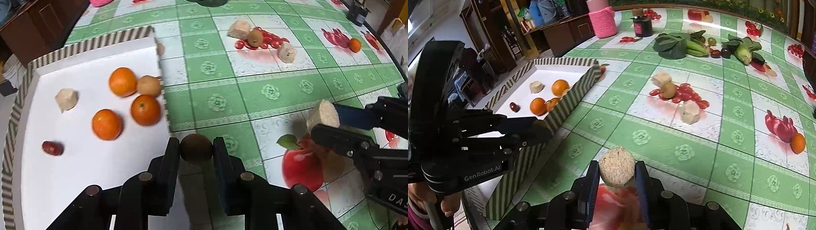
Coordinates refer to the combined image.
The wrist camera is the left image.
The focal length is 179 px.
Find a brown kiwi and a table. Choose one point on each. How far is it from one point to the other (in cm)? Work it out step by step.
Brown kiwi: at (196, 148), depth ≈ 11.2 cm
Table: at (262, 86), depth ≈ 20.7 cm
Gap across the image ≈ 9.4 cm
Depth gap = 20.7 - 11.2 = 9.5 cm
Distance = √(gap across the image² + depth gap²) = √(9.4² + 9.5²) = 13.4 cm
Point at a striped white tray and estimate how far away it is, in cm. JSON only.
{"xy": [76, 172], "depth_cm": 14.8}
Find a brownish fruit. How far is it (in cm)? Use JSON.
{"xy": [148, 86], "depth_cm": 18.1}
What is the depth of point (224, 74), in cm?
22.0
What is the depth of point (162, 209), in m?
0.067
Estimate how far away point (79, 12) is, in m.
0.348
